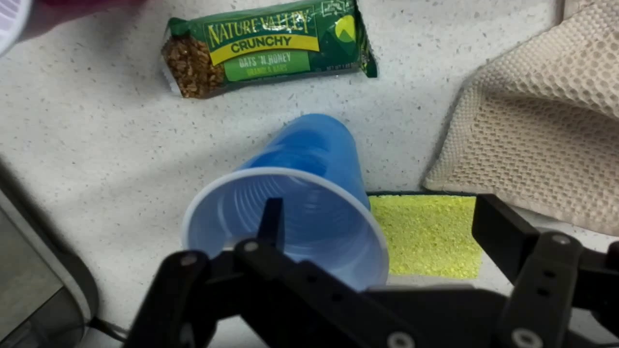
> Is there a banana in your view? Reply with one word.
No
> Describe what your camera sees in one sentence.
Black gripper fingers reach over a speckled white counter where a blue plastic cup lies on its side, with a wrapped granola bar, a yellow sponge, a beige cloth and part of a reddish cup around it.
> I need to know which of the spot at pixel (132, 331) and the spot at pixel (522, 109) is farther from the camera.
the spot at pixel (522, 109)
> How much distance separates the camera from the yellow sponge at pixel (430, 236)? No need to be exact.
approximately 0.27 m
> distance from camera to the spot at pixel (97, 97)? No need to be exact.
approximately 0.26 m
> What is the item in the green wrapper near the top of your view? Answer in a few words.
A Nature Valley granola bar
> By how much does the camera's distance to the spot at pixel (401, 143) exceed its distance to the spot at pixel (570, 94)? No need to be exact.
approximately 0.05 m
